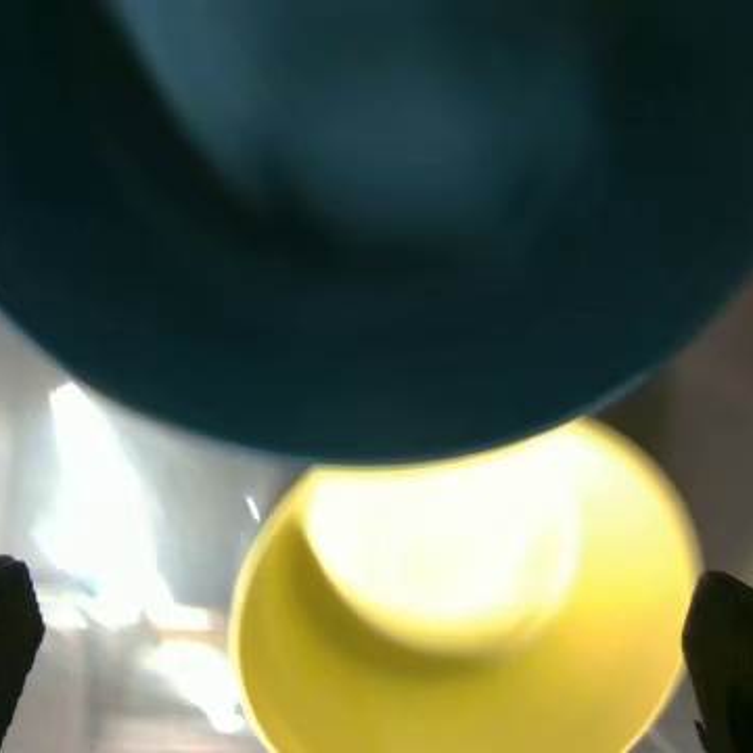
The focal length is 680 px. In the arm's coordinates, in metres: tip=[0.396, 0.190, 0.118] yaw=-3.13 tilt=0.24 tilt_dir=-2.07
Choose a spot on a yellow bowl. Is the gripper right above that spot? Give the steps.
Yellow bowl: at (452, 714)
Going straight down, the gripper lands at: (306, 396)
Error right in the picture ≈ 0.043 m
Error up in the picture ≈ -0.096 m
Picture right, in the arm's axes = (cos(yaw), sin(yaw)) = (cos(-3.13), sin(-3.13)) = (-1.000, -0.012)
Picture up, in the arm's axes = (-sin(yaw), cos(yaw)) = (0.012, -1.000)
Move = error right × picture right + error up × picture up = 0.043 × (-1.000, -0.012) + (-0.096) × (0.012, -1.000) = (-0.044, 0.095) m
New position = tip + move = (0.396, 0.190) + (-0.044, 0.095) = (0.352, 0.285) m
Length of the move = √((-0.044)² + 0.095²) = 0.105 m
Lined up (within 0.02 m)? 0.105 ≥ 0.02, so no
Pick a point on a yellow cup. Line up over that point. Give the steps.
Yellow cup: at (505, 651)
Going straight down, the gripper lands at: (306, 396)
Error right in the picture ≈ 0.062 m
Error up in the picture ≈ -0.082 m
Picture right, in the arm's axes = (cos(yaw), sin(yaw)) = (cos(-3.13), sin(-3.13)) = (-1.000, -0.012)
Picture up, in the arm's axes = (-sin(yaw), cos(yaw)) = (0.012, -1.000)
Move = error right × picture right + error up × picture up = 0.062 × (-1.000, -0.012) + (-0.082) × (0.012, -1.000) = (-0.063, 0.081) m
New position = tip + move = (0.396, 0.190) + (-0.063, 0.081) = (0.333, 0.271) m
Length of the move = √((-0.063)² + 0.081²) = 0.103 m
Lined up before the move (within 0.02 m)? 0.103 ≥ 0.02, so no
